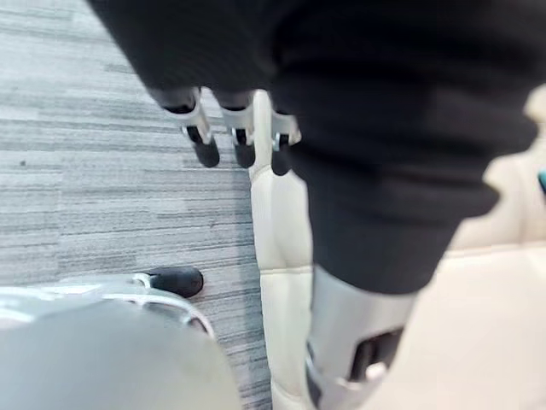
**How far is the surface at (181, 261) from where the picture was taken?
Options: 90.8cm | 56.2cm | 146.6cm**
56.2cm

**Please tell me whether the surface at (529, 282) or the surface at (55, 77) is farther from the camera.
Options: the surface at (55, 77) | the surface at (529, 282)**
the surface at (55, 77)

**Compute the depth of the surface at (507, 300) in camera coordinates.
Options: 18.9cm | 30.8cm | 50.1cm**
30.8cm

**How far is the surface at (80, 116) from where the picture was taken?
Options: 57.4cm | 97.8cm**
57.4cm

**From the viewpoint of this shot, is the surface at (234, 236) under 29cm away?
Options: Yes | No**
No

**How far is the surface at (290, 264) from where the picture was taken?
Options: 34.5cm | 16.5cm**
34.5cm

